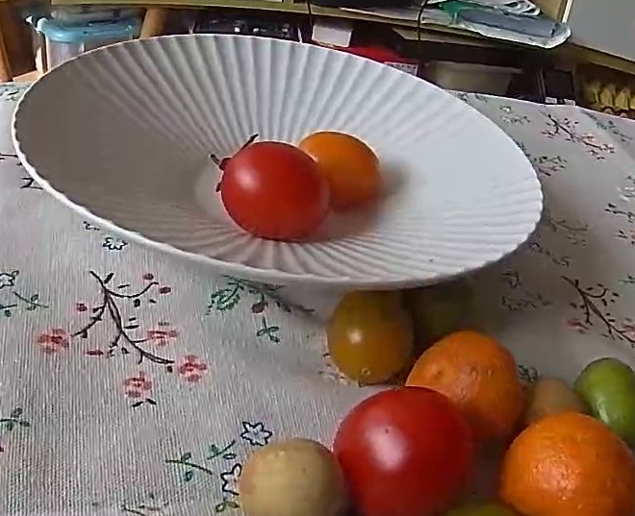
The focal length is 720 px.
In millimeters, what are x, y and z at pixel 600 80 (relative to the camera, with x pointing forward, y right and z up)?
(1430, 612, 398)

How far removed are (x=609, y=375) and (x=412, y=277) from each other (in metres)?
0.076

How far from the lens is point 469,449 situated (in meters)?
0.179

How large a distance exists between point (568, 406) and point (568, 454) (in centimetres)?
3.6

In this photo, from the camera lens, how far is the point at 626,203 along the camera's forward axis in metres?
0.397

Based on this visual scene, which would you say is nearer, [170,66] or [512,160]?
[512,160]

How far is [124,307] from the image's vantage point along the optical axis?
0.236 m

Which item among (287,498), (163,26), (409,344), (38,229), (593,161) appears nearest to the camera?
(287,498)

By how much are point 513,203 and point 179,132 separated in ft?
0.484

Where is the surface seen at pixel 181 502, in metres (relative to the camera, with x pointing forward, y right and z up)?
(0.178, -0.035, -0.064)

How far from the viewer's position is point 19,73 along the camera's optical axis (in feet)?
3.962

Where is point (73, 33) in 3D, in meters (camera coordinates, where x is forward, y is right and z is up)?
(1.122, -0.391, 0.393)

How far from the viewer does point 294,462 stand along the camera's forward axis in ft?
0.554

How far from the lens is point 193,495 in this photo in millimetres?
181

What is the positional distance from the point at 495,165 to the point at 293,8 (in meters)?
0.944

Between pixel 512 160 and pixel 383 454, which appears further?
pixel 512 160

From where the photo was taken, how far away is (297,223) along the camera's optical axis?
0.263m

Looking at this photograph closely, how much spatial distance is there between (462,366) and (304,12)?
1.065 meters

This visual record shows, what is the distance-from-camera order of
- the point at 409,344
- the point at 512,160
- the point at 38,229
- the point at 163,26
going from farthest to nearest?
the point at 163,26, the point at 512,160, the point at 38,229, the point at 409,344

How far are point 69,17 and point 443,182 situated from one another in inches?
39.85

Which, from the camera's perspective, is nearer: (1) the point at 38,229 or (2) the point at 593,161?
(1) the point at 38,229

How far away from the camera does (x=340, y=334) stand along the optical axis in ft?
0.735

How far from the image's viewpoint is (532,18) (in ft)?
4.095
